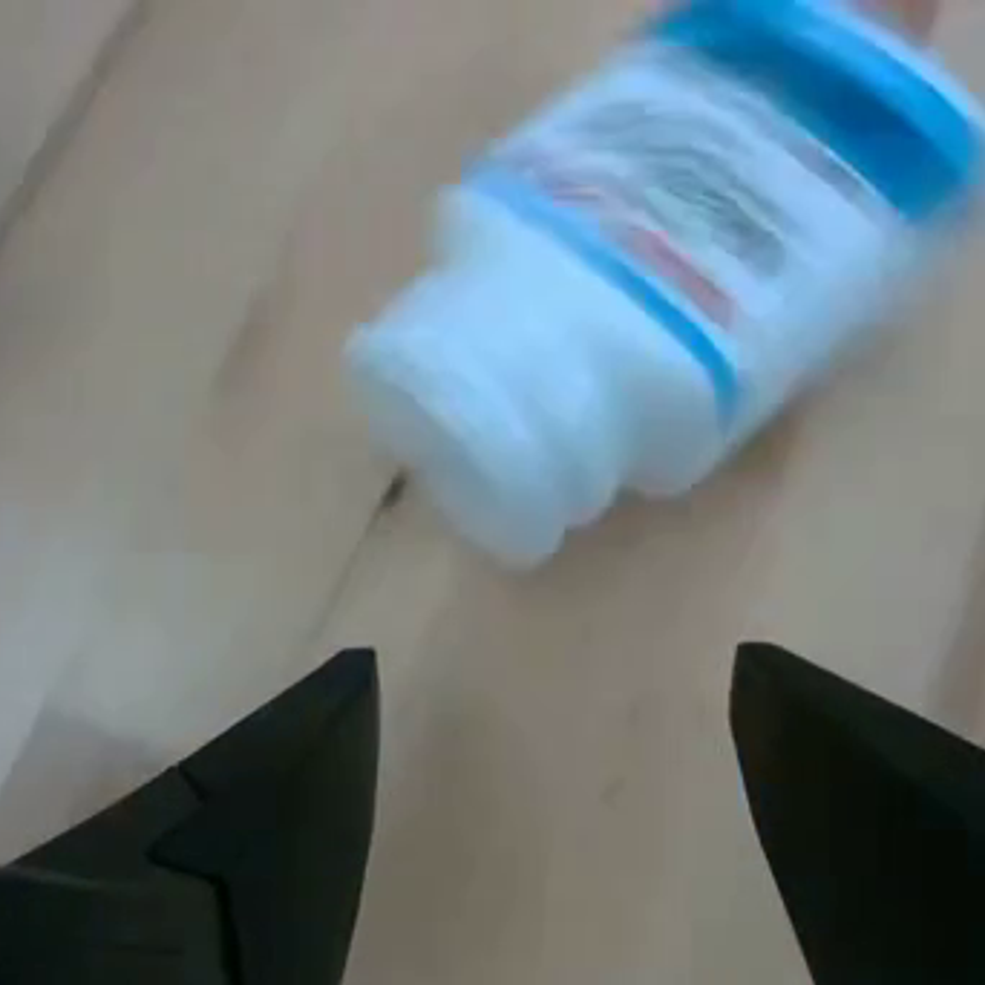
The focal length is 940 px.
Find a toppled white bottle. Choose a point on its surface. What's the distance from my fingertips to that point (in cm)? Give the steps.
Where the fingertips would meet: pixel (556, 691), depth ~ 11.0 cm
Toppled white bottle: pixel (692, 246), depth ~ 11.4 cm
Forward = object depth - fingertip depth = 11.4 - 11.0 = 0.4 cm
Right of the fingertips ~ 1.7 cm
Down from the fingertips ~ -5.4 cm
Straight-line distance = sqrt(forward**2 + right**2 + down**2) = sqrt(0.4**2 + 1.7**2 + (-5.4)**2) = 5.7 cm
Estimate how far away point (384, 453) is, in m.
0.14
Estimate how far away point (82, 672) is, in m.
0.14
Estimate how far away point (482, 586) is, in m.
0.14
